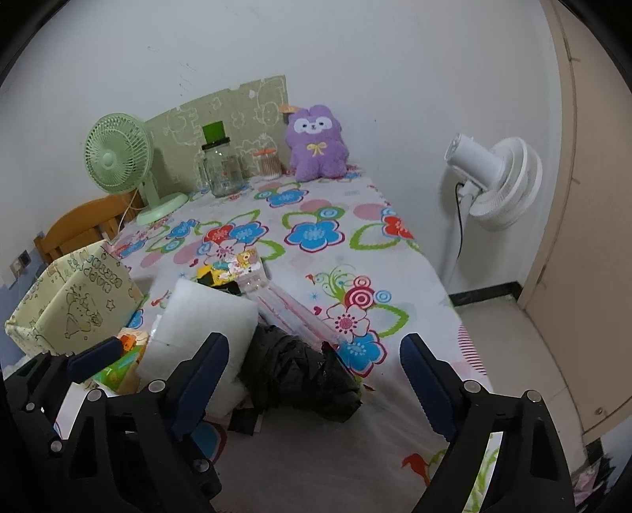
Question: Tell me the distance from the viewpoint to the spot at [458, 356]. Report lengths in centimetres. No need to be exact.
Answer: About 15 cm from the camera.

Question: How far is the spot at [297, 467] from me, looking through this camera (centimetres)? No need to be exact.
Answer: Somewhere near 11 cm.

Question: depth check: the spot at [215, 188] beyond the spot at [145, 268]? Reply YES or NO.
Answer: YES

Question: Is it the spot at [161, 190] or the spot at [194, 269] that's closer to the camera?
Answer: The spot at [194, 269], I think.

